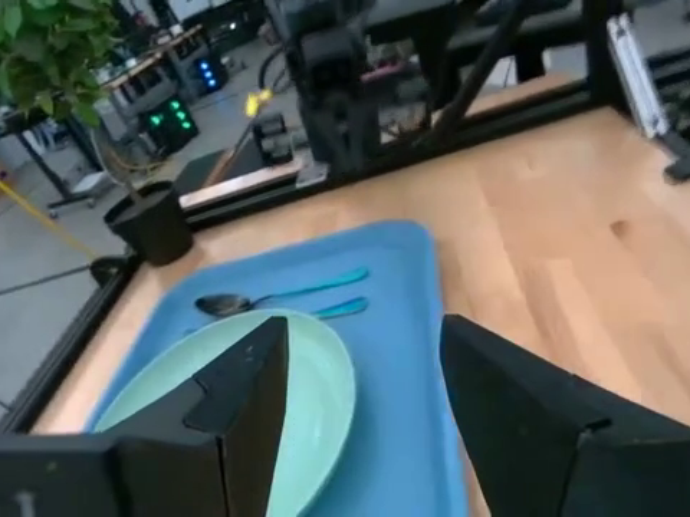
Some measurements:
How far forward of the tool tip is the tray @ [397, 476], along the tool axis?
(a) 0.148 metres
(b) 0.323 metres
(a)
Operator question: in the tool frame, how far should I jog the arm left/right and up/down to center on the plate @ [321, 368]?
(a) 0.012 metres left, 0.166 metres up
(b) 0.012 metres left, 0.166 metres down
(b)
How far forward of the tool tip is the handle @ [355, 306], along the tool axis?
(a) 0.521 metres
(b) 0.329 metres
(b)
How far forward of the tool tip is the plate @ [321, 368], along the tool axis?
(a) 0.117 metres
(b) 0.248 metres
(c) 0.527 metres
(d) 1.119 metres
(b)
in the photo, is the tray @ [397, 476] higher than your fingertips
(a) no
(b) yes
(a)
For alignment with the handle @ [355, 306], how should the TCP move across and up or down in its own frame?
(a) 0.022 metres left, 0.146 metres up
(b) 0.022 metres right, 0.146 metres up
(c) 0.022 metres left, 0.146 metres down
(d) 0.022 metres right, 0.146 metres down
(d)
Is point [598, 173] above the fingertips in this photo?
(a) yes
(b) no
(a)
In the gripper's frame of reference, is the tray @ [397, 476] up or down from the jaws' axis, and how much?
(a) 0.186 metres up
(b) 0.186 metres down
(b)
